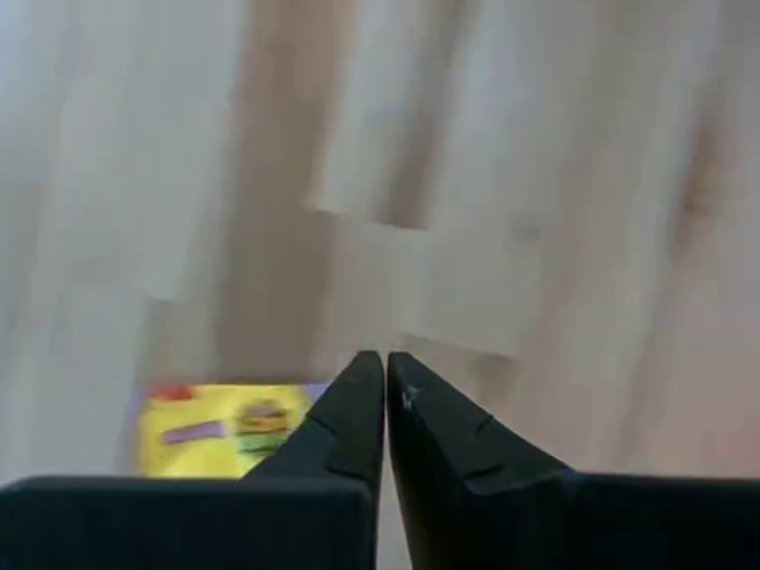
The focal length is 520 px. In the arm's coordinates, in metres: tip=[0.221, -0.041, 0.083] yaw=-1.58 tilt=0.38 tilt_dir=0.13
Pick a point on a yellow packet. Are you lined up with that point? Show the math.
Yellow packet: pixel (233, 428)
Spot straight below the gripper: (380, 343)
Error right in the image: about -0.058 m
Error up in the image: about -0.033 m
Image right, in the arm's axes = (cos(yaw), sin(yaw)) = (cos(-1.58), sin(-1.58)) = (-0.009, -1.000)
Image up, in the arm's axes = (-sin(yaw), cos(yaw)) = (1.000, -0.009)
Move = error right * image right + error up * image up = -0.058 * (-0.009, -1.000) + (-0.033) * (1.000, -0.009) = (-0.032, 0.058) m
Goal = tip + move = (0.221, -0.041) + (-0.032, 0.058) = (0.189, 0.017) m
Distance to move = sqrt((-0.032)^2 + 0.058^2) = 0.066 m
Lined up (within 0.02 m)? 0.066 >= 0.02, so no
